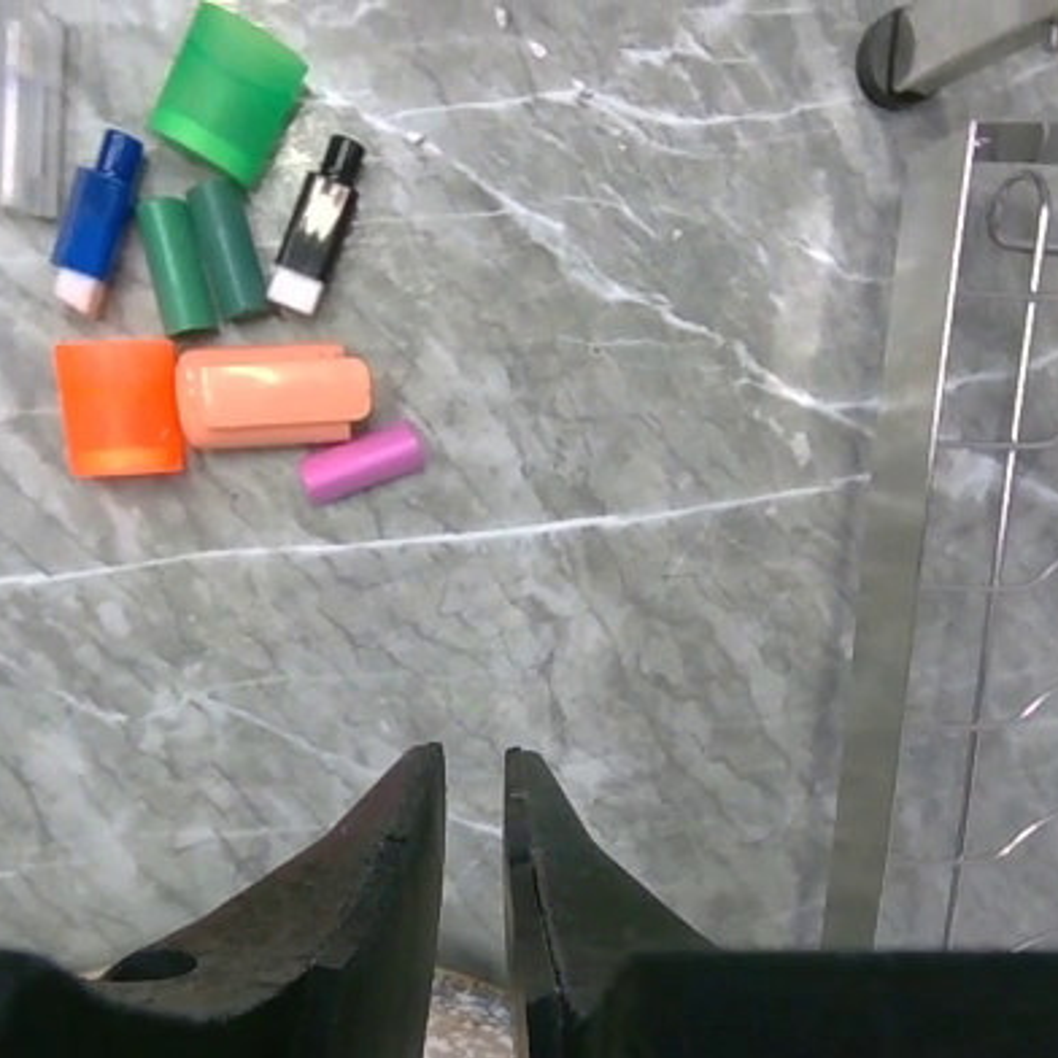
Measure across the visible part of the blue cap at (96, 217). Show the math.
Actual size ≈ 3.3 cm
Edges: (80, 271), (123, 132)
Apparent size = sqrt((123 - 80)^2 + (271 - 132)^2) = 145 px
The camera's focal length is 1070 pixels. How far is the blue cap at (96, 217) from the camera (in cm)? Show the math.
Distance = focal length * actual size / apparent size = 1070 * 3.3 / 145 = 24.4 cm
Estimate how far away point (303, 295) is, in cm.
25.0
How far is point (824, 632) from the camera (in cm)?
30.2
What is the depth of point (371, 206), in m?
0.260
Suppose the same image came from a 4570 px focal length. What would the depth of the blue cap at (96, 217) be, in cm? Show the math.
Distance = focal length * actual size / apparent size = 4570 * 3.3 / 145 = 104.0 cm
